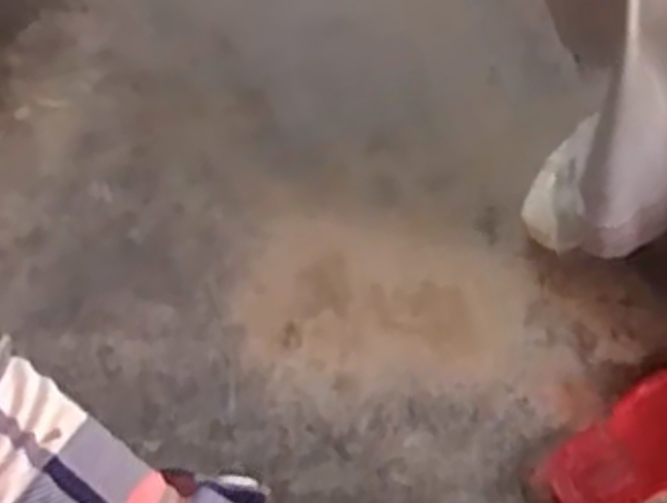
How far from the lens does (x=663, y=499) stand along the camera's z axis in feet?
2.894

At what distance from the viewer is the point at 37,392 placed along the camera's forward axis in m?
0.422

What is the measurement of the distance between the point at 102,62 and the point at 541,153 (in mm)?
422

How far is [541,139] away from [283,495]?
1.240ft

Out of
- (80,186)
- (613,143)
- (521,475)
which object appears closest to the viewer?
(613,143)

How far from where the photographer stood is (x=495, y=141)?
1050 mm

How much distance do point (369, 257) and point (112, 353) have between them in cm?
21.3

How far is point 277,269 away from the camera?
95.9 centimetres

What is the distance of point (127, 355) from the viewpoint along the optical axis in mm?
956

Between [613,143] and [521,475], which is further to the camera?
[521,475]

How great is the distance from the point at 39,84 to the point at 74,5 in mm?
154

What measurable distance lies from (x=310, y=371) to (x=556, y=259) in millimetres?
222

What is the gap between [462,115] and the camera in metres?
1.071

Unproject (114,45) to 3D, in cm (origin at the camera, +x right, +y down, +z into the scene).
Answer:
(-21.1, -19.9, 116.0)

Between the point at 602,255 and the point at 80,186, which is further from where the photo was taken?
the point at 80,186

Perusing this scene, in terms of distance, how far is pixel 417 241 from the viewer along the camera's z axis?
0.977 m

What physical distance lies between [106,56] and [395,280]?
1.242 ft

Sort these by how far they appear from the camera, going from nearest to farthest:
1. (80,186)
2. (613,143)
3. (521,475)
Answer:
(613,143), (521,475), (80,186)

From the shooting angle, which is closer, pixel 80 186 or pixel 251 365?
pixel 251 365

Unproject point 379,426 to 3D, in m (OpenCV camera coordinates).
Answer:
(0.036, 0.132, 0.918)

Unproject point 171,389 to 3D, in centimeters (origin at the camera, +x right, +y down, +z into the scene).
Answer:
(-12.1, 10.3, 92.5)

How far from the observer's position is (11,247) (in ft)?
3.183

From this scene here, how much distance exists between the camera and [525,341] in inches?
37.55
